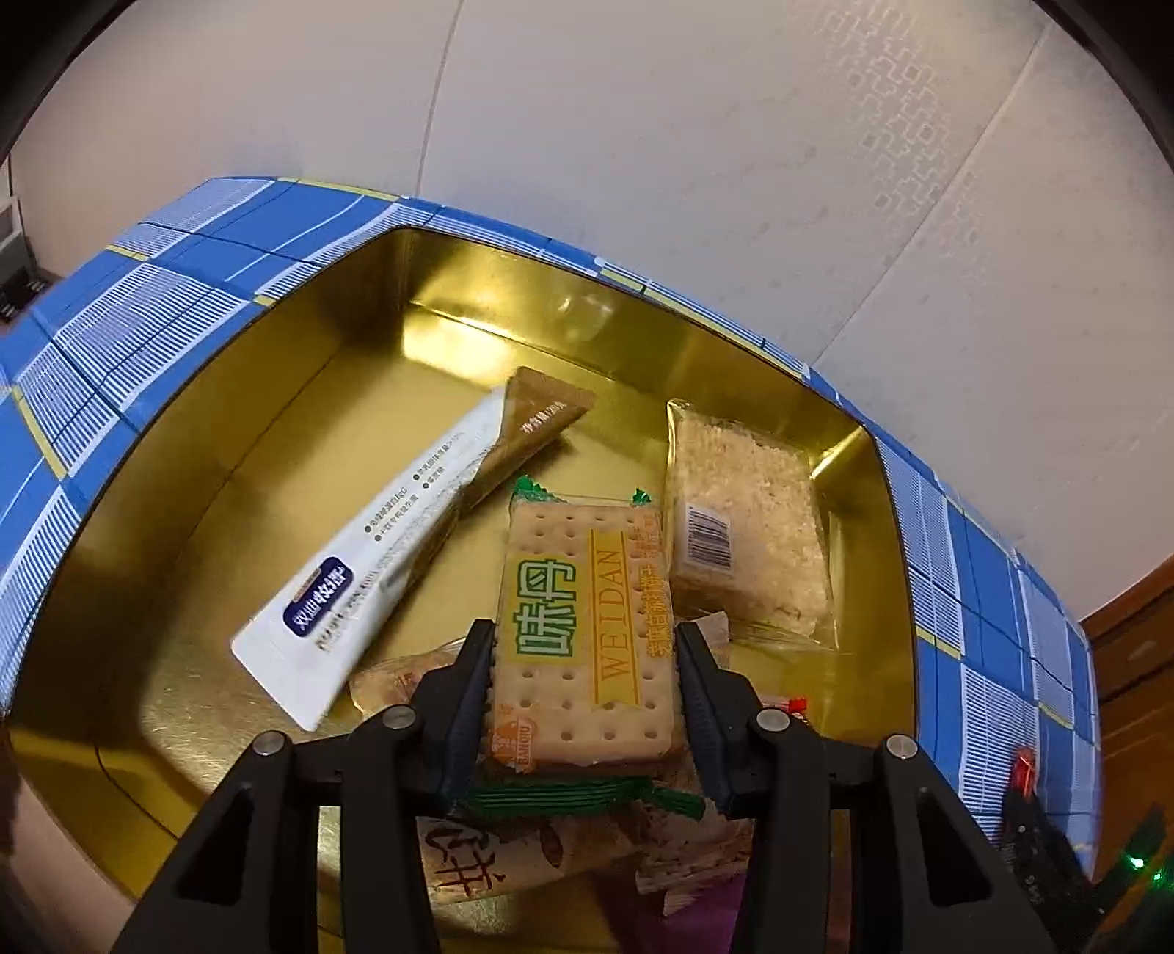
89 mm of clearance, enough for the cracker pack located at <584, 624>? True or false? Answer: True
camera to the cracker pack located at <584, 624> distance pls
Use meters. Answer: I'd estimate 0.105 m.
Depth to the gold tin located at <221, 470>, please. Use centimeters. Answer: Estimated at 13.3 cm.
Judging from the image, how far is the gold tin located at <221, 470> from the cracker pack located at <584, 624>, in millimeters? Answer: Close to 150 mm.
